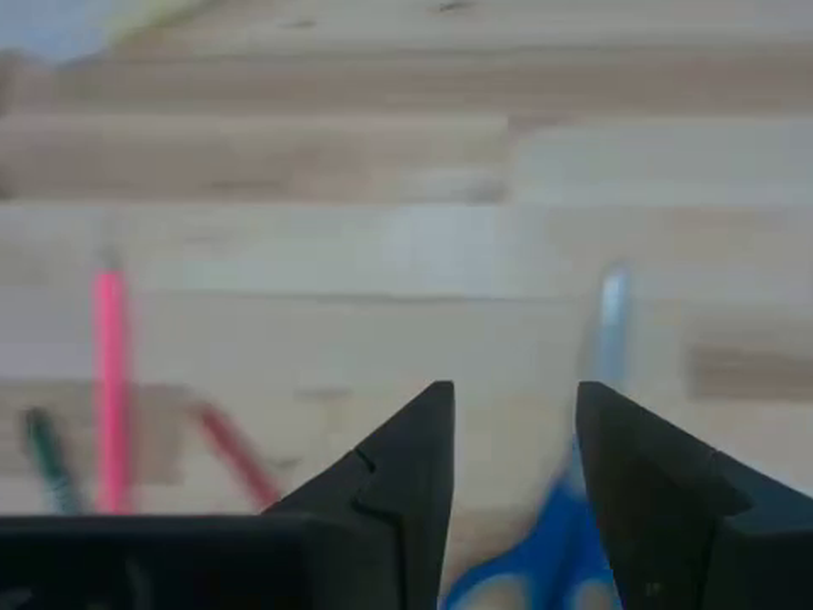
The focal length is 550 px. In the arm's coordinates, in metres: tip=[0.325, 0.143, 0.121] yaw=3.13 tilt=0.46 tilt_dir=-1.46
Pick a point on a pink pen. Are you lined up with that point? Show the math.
Pink pen: at (112, 407)
Where the gripper would land: (507, 379)
Gap right in the picture: about -0.184 m
Gap up in the picture: about -0.015 m
Picture right, in the arm's axes = (cos(yaw), sin(yaw)) = (cos(3.13), sin(3.13)) = (-1.000, 0.012)
Picture up, in the arm's axes = (-sin(yaw), cos(yaw)) = (-0.012, -1.000)
Move = gap right * picture right + gap up * picture up = -0.184 * (-1.000, 0.012) + (-0.015) * (-0.012, -1.000) = (0.184, 0.013) m
New position = tip + move = (0.325, 0.143) + (0.184, 0.013) = (0.509, 0.156) m
Length of the move = sqrt(0.184^2 + 0.013^2) = 0.184 m
Lined up (within 0.02 m)? 0.184 >= 0.02, so no
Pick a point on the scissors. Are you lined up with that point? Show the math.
Scissors: at (556, 561)
Where the gripper would land: (507, 379)
Gap right in the picture: about 0.020 m
Gap up in the picture: about -0.075 m
Picture right, in the arm's axes = (cos(yaw), sin(yaw)) = (cos(3.13), sin(3.13)) = (-1.000, 0.012)
Picture up, in the arm's axes = (-sin(yaw), cos(yaw)) = (-0.012, -1.000)
Move = gap right * picture right + gap up * picture up = 0.020 * (-1.000, 0.012) + (-0.075) * (-0.012, -1.000) = (-0.019, 0.075) m
New position = tip + move = (0.325, 0.143) + (-0.019, 0.075) = (0.306, 0.218) m
Length of the move = sqrt((-0.019)^2 + 0.075^2) = 0.077 m
Lined up (within 0.02 m)? 0.077 >= 0.02, so no
